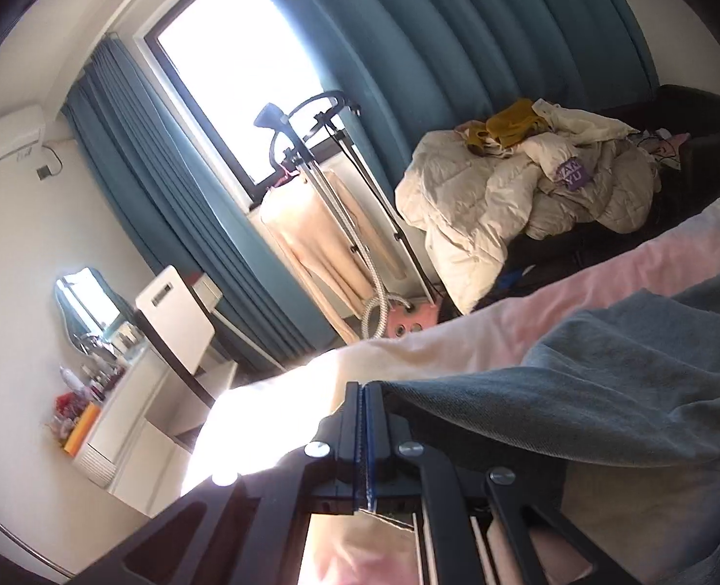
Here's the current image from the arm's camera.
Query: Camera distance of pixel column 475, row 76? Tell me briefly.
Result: 90.6 cm, roughly.
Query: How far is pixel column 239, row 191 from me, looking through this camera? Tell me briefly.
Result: It's roughly 140.0 cm from the lens.
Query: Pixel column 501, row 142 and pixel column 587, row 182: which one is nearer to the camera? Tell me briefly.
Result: Pixel column 587, row 182 is closest.
